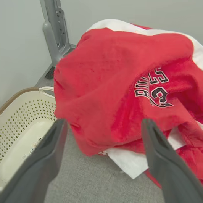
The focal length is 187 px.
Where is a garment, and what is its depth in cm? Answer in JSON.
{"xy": [121, 78], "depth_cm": 18.3}
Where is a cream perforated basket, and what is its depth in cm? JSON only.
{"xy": [6, 135], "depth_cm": 57.5}
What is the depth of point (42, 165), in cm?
7.5
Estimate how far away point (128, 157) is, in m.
0.206
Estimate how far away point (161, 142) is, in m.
0.087
